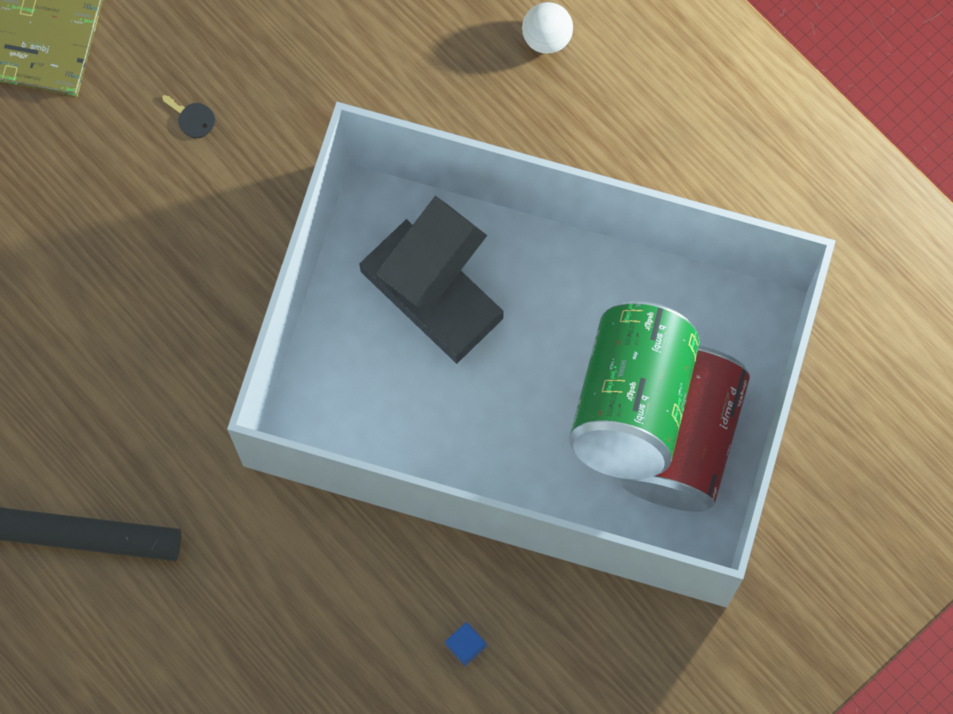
Question: Tell me the distance from the viewpoint to the box at <431, 254>. [meters] Leave out the unit.
Answer: 1.83

Question: Let me know the depth of the cube at <465, 644>. [meters] Leave out the unit.
Answer: 1.80

Question: Give the depth of pixel <764, 683> relative to the camera. [meters] Leave out the unit.
Answer: 1.82

